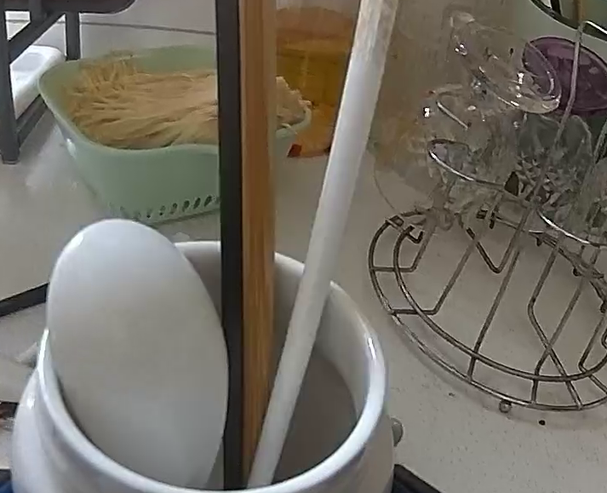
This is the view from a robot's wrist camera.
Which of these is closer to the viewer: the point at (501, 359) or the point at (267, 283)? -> point at (267, 283)
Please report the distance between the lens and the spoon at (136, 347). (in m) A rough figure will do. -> 0.10
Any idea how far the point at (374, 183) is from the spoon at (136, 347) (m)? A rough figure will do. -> 0.35
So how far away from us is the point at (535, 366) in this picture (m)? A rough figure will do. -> 0.32
